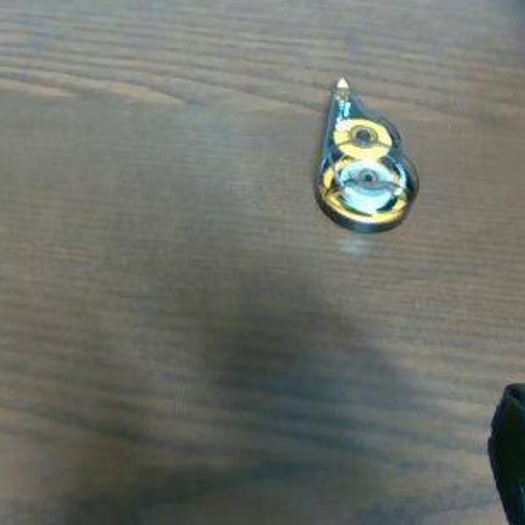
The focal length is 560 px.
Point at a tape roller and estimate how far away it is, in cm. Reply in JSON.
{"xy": [368, 180], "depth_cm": 25.8}
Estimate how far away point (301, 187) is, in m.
0.270
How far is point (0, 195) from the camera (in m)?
0.262
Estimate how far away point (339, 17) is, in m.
0.358
